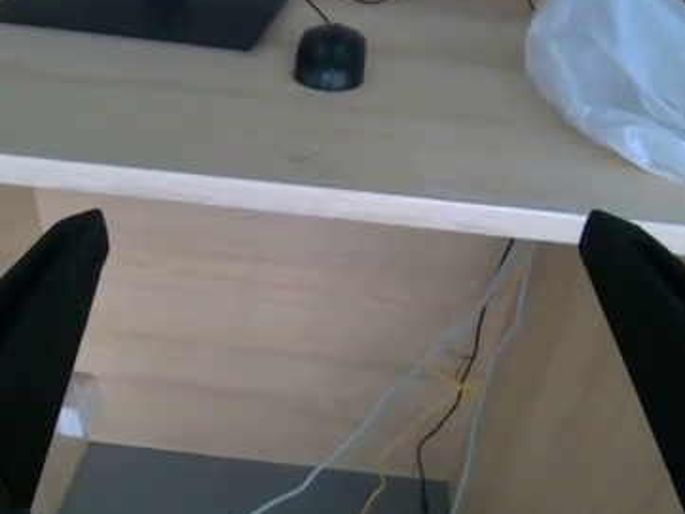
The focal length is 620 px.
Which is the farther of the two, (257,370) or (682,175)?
(257,370)

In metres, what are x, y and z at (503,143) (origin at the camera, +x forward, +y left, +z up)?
(0.385, -0.099, 0.070)

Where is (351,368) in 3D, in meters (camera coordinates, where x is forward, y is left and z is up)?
(1.052, -0.016, -0.191)

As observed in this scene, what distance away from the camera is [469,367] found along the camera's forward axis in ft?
3.276

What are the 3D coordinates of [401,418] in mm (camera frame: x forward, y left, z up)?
(1094, -103, -284)

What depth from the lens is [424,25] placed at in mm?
571

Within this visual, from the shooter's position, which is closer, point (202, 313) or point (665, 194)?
point (665, 194)

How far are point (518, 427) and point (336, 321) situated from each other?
31.1 cm

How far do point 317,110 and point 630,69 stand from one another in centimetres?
18.9

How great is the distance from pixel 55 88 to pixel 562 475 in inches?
25.88

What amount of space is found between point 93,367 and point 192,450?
0.917 ft

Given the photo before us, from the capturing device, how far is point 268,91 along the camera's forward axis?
41.6 centimetres

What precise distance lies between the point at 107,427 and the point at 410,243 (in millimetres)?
747

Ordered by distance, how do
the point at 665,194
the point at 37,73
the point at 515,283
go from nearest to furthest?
the point at 665,194, the point at 37,73, the point at 515,283

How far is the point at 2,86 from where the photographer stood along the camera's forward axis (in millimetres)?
381

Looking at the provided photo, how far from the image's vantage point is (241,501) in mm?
1149

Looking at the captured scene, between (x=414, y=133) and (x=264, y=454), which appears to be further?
(x=264, y=454)

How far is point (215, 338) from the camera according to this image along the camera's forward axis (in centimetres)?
103.1

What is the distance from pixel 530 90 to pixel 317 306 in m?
0.576

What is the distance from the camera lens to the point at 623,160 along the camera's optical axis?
37.9 cm

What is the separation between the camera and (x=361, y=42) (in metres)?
0.442

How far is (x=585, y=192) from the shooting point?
1.131 feet

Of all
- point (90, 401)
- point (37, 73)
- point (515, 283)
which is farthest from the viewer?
point (90, 401)
